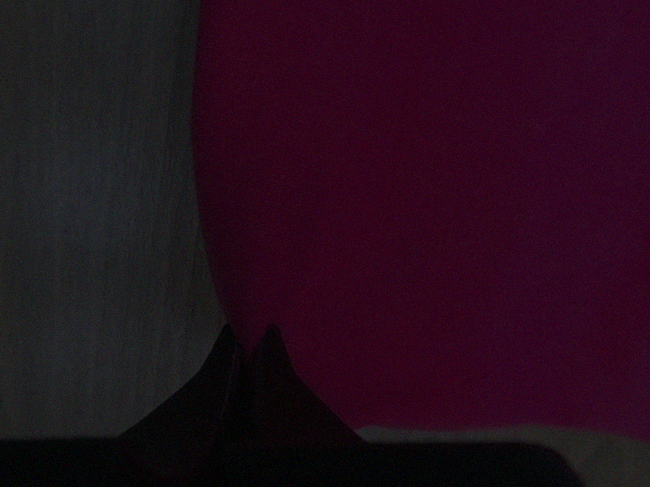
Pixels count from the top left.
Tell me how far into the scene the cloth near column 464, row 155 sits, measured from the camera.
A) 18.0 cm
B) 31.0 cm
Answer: A)
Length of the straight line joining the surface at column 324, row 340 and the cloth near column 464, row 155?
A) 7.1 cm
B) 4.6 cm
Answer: A)
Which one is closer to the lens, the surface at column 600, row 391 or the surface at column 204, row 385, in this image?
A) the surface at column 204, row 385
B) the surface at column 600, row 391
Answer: A)
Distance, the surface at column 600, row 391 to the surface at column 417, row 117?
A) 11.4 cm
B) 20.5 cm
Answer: A)
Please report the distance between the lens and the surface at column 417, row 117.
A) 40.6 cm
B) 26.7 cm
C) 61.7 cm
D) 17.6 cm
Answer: D)
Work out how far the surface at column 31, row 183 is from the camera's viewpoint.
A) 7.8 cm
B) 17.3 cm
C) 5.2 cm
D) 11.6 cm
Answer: B)
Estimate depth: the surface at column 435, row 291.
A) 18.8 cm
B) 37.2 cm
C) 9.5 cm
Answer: A)
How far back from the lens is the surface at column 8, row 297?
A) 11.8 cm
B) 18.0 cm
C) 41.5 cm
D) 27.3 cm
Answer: B)
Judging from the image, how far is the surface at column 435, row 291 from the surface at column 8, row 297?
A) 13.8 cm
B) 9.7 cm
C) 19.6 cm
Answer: A)
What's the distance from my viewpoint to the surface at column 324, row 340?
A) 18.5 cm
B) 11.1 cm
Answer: A)
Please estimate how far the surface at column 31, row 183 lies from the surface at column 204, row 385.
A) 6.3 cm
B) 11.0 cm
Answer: B)
